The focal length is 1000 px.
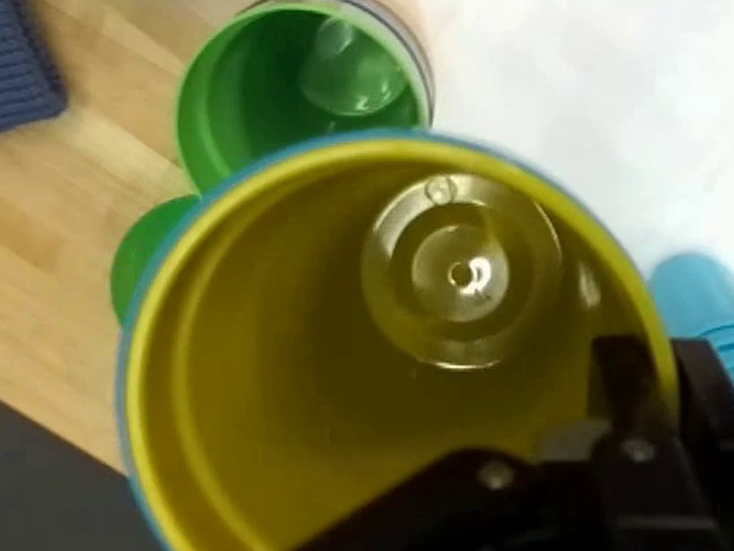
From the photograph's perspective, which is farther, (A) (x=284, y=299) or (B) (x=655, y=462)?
(A) (x=284, y=299)

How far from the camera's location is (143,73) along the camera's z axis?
575 millimetres

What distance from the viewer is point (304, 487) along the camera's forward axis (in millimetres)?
210

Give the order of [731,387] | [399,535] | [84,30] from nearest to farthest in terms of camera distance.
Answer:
[399,535] → [731,387] → [84,30]

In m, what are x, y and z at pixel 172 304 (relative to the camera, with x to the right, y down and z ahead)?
(-0.033, 0.005, 0.174)

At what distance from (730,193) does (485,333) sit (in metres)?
0.34

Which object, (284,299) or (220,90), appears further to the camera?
(220,90)

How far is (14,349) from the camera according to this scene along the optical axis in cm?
65.2

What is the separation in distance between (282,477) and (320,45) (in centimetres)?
33.1

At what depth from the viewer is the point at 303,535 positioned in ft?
0.66

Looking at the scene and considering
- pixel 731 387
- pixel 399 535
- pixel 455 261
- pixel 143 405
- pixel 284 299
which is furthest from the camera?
pixel 455 261

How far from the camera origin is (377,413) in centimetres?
24.2

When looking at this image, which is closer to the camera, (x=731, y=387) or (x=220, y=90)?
(x=731, y=387)

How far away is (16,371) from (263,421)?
490mm

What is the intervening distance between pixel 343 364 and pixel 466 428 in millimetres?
34

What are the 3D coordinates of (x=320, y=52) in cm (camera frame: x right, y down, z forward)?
(-2.2, -11.0, 50.1)

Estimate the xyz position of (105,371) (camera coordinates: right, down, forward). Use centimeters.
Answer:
(-16.3, 6.1, 65.0)

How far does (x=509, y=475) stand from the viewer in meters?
0.12

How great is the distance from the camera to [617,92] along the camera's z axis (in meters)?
0.54

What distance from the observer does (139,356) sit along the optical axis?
0.558ft

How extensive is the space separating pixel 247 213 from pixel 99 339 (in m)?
0.49

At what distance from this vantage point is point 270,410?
0.21m

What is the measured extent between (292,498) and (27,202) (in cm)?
45.5
